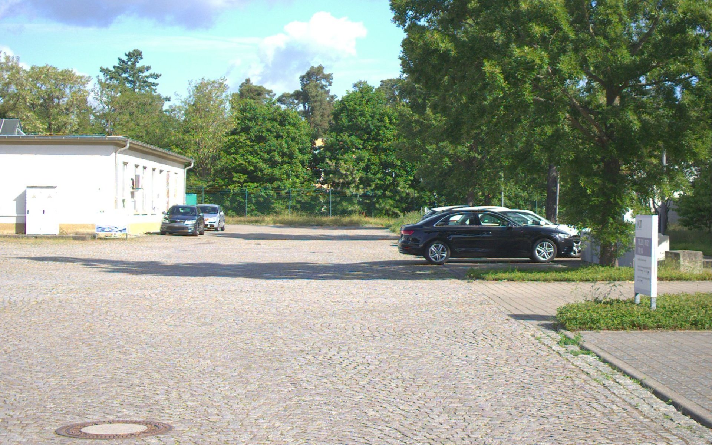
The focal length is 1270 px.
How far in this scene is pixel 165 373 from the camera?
38.7ft

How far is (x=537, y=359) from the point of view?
12.8 metres

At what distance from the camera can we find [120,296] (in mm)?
20900

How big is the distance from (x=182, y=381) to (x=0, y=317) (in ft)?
23.0

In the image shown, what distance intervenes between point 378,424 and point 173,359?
4232mm

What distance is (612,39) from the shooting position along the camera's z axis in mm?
24456

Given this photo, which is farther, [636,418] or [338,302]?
[338,302]

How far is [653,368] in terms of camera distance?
11941 mm

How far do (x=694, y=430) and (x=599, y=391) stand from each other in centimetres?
168

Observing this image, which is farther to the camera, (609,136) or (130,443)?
(609,136)

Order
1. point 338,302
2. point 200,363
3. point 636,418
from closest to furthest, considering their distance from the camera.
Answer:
point 636,418 < point 200,363 < point 338,302

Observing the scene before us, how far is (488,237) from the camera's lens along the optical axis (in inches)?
1318

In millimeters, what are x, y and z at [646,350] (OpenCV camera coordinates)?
(3108, 1396, 13485)

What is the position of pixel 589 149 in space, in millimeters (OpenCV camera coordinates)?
(4960, -1439, 26711)

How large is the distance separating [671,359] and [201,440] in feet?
19.4

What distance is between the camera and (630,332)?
15080 millimetres

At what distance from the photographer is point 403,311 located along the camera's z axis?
18756mm

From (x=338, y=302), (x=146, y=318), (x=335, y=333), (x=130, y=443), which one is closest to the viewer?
(x=130, y=443)

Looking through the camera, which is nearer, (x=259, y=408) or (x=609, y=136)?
(x=259, y=408)

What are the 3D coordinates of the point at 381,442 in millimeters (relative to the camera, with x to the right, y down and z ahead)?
(185, 1470, 8374)

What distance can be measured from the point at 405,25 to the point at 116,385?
16.3m

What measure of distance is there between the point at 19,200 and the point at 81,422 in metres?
46.4

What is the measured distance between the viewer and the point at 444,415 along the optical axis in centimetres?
946
